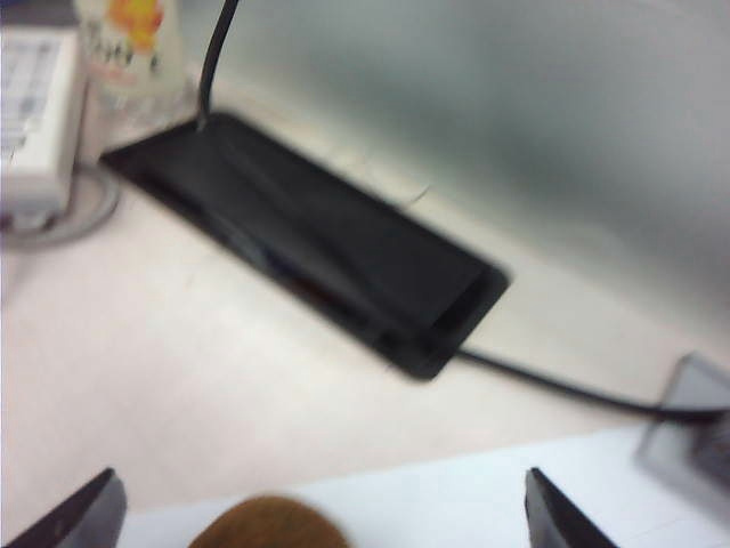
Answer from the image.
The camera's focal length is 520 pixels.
Q1. Guess how far the kiwi at x=269, y=523 is from the lens. I need it in centimeters. Roughly is fine. Say it as you would aloud.
A1. Sixteen centimetres

Q2. How far apart are the yellow-labelled bottle at x=131, y=45 and the kiwi at x=269, y=523 in real space, point to point? I need it in centimeters. Roughly is fine. Say it as you would aloud.
A2. Thirty-one centimetres

Q3. The yellow-labelled bottle at x=131, y=45 is less than 60 centimetres from camera, true? (yes/no)
A3. Yes

Q4. What's the z-distance of the surface at x=164, y=428 from the camera? I need it in centimeters. Roughly is fine. Say it as you would aloud.
A4. Twenty-three centimetres

Q5. Out of the surface at x=32, y=329 and the surface at x=131, y=32, which one is the farther away?
A5. The surface at x=131, y=32

Q6. How far is the surface at x=500, y=417 from me, looking through this camera? I need it in centimeters. Roughly is fine. Say it as you would aloud.
A6. Twenty-six centimetres

Q7. Not the pixel distance, the real one: how far is the surface at x=275, y=309 from the surface at x=497, y=383? I need it in centimeters. Roughly is fine. Say it as you would aloud.
A7. Thirteen centimetres

